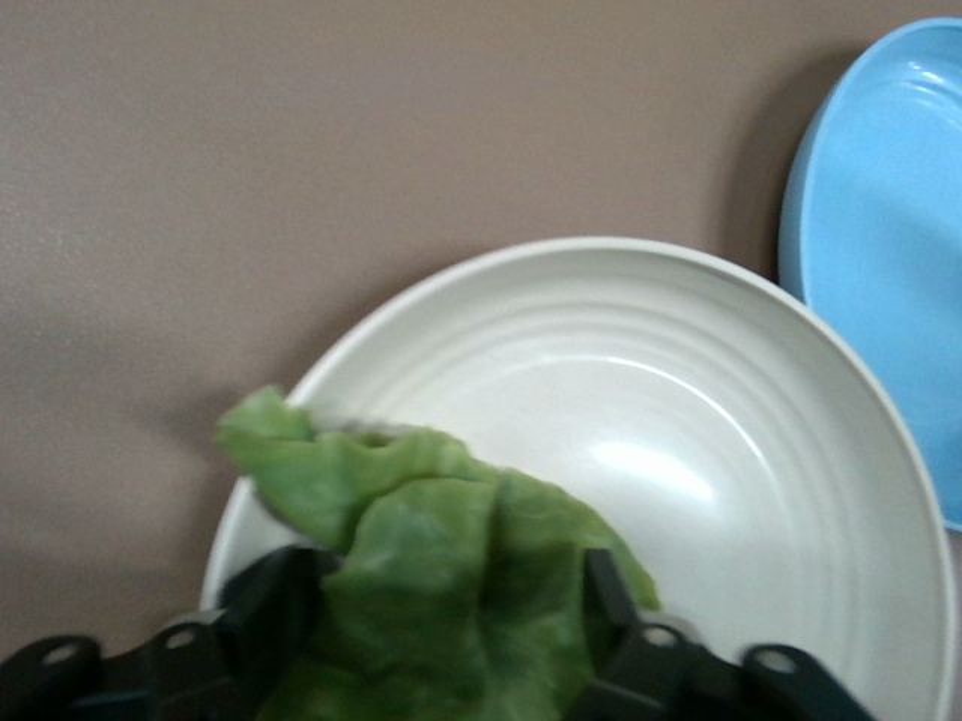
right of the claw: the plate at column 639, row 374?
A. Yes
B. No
A. Yes
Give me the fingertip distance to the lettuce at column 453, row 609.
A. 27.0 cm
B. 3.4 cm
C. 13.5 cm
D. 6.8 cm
B. 3.4 cm
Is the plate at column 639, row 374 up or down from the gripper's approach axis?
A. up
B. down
A. up
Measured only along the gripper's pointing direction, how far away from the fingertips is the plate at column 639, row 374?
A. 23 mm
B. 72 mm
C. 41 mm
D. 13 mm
A. 23 mm
